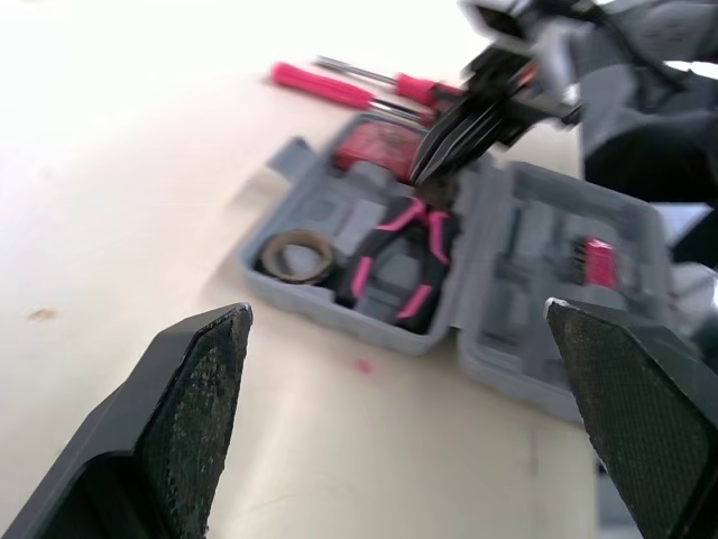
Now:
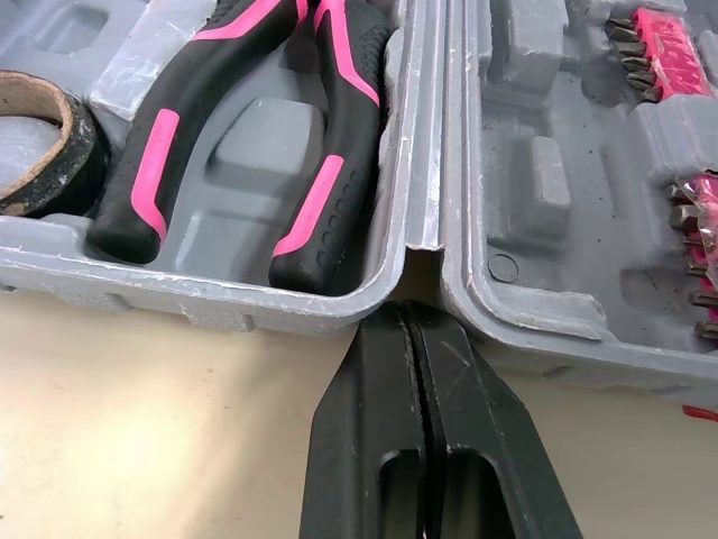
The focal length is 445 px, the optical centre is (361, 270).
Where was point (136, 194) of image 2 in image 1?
[352, 285]
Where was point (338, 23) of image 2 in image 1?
[435, 229]
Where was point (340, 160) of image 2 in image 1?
[429, 287]
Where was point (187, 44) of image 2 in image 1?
[373, 229]
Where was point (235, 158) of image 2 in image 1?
[383, 278]
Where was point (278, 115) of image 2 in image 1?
[403, 262]
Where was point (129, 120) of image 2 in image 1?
[348, 257]
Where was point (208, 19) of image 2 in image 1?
[380, 218]
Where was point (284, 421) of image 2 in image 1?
[385, 387]
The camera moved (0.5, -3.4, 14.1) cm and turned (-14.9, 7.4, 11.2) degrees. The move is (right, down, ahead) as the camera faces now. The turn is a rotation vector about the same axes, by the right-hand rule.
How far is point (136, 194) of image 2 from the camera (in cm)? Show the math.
In image 1: (352, 285)
Lens distortion: small
Without the rotation = (352, 285) rotated by (14.9, -7.4, -11.2) degrees = (285, 175)
Shift in x = 285 - 136 = 149 px
Pixels from centre = 285 - 361 = -76 px
Depth = (focal length × move right - pixels from centre × move ahead) / shift = (445 × 0.5 - (-76) × 14.1) / 149 = (222.5 - (-1071.6)) / 149 = 1294.1 / 149 = 8.7 cm
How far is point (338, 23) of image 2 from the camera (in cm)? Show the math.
In image 1: (435, 229)
Lens distortion: small
Without the rotation = (435, 229) rotated by (14.9, -7.4, -11.2) degrees = (358, 99)
Shift in y = 99 - 23 = 76 px
Pixels from centre = 99 - 270 = -171 px
Depth = (focal length × move down - pixels from centre × move ahead) / shift = (445 × (-3.4) - (-171) × 14.1) / 76 = (-1513 - (-2411.1)) / 76 = 898.1 / 76 = 11.8 cm
